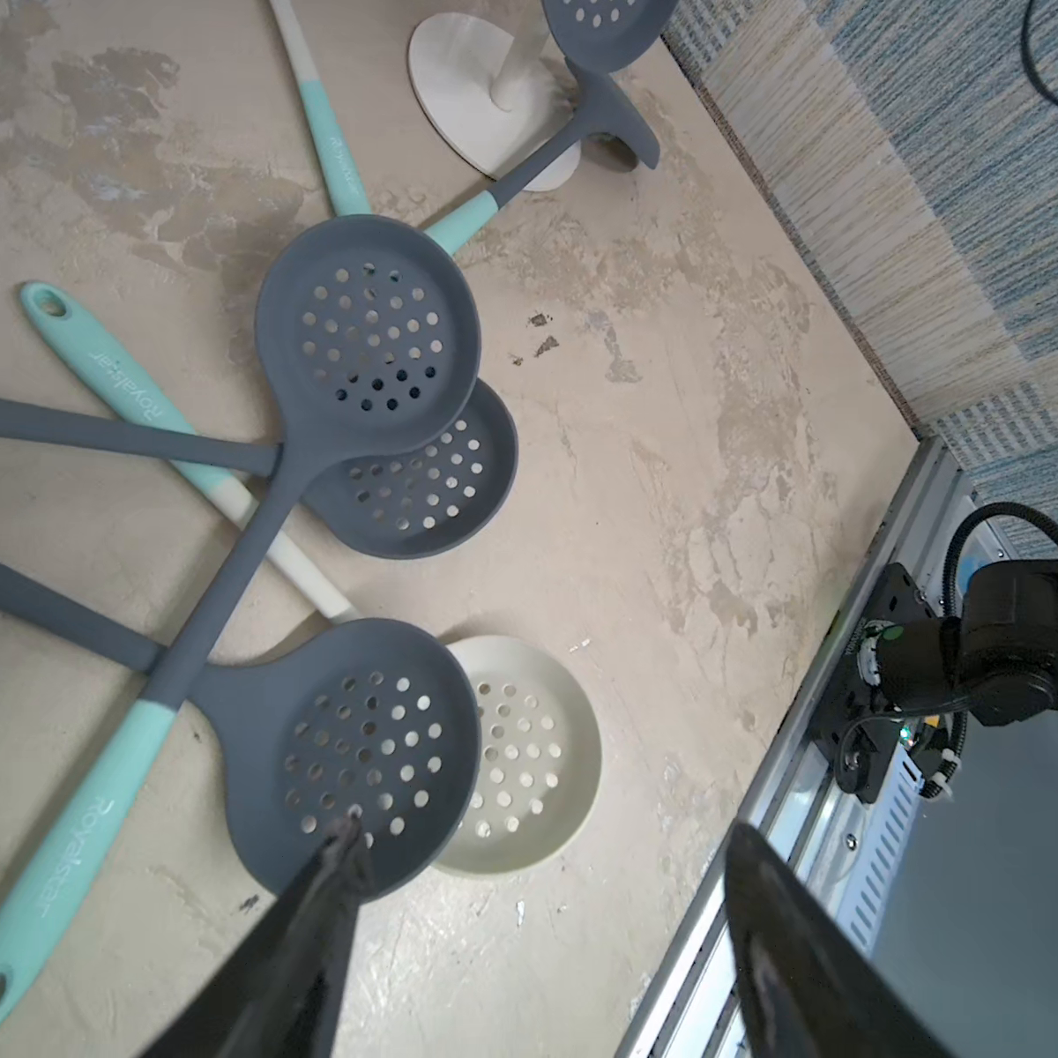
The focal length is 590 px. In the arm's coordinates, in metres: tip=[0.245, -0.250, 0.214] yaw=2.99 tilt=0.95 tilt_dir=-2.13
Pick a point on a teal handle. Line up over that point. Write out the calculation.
Teal handle: at (26, 931)
Spot straight below the gripper: (335, 800)
Offset right in the image ~ -0.092 m
Offset up in the image ~ -0.035 m
Image right, in the arm's axes = (cos(yaw), sin(yaw)) = (cos(2.99), sin(2.99)) = (-0.989, 0.151)
Image up, in the arm's axes = (-sin(yaw), cos(yaw)) = (-0.151, -0.989)
Move = offset right * image right + offset up * image up = -0.092 * (-0.989, 0.151) + (-0.035) * (-0.151, -0.989) = (0.096, 0.021) m
New position = tip + move = (0.245, -0.250) + (0.096, 0.021) = (0.341, -0.229) m
Length of the move = sqrt(0.096**2 + 0.021**2) = 0.098 m
Lined up already (within 0.02 m)? 0.098 >= 0.02, so no
